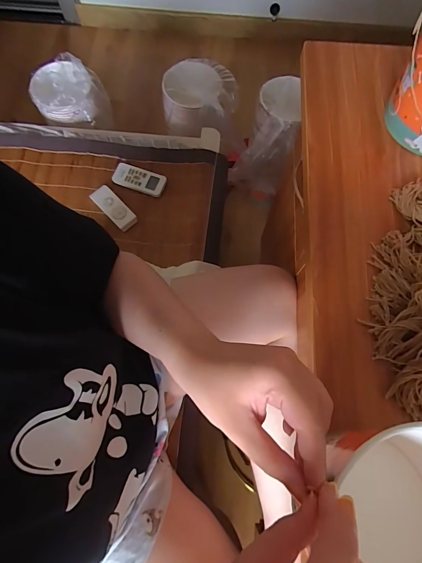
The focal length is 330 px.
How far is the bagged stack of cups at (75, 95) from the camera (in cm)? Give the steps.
Edge pixels: (28, 92), (106, 92)
Real size ≈ 22.0 cm
Size in the image = 106 − 28 = 78 px
Distance = focal length × real size / size in the image = 330 × 22.0 / 78 = 93.1 cm
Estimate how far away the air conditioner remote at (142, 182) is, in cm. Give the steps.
Edge pixels: (114, 171), (164, 188)
Real size ≈ 13.1 cm
Size in the image = √((164 − 114)² + (188 − 171)²) = 53 px
Distance = focal length × real size / size in the image = 330 × 13.1 / 53 = 81.6 cm
